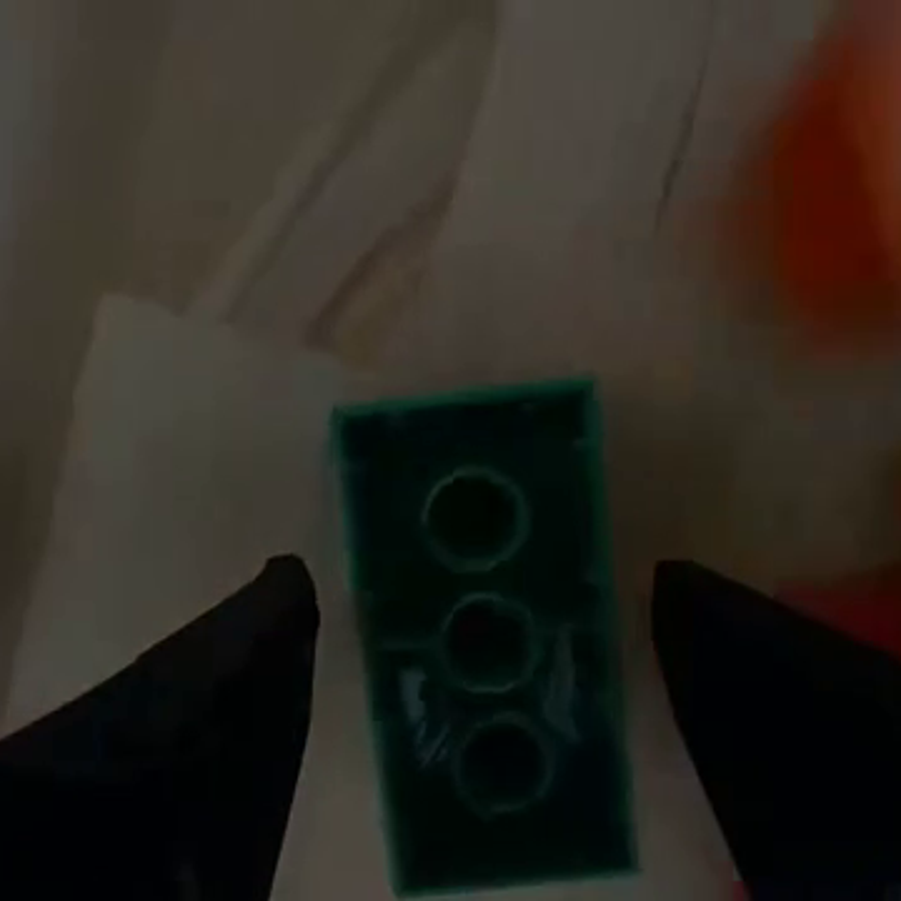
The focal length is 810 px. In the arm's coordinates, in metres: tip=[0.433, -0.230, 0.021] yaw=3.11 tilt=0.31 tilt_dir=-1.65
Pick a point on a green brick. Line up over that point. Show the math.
Green brick: pixel (484, 624)
Spot straight below the gripper: (493, 598)
Offset right in the picture ≈ -0.002 m
Offset up in the picture ≈ -0.002 m
Picture right, in the arm's axes = (cos(yaw), sin(yaw)) = (cos(3.11), sin(3.11)) = (-1.000, 0.032)
Picture up, in the arm's axes = (-sin(yaw), cos(yaw)) = (-0.032, -1.000)
Move = offset right × picture right + offset up × picture up = -0.002 × (-1.000, 0.032) + (-0.002) × (-0.032, -1.000) = (0.002, 0.002) m
New position = tip + move = (0.433, -0.230) + (0.002, 0.002) = (0.435, -0.228) m
Length of the move = √(0.002² + 0.002²) = 0.003 m
Lined up before the move (within 0.02 m)? 0.003 < 0.02, so yes
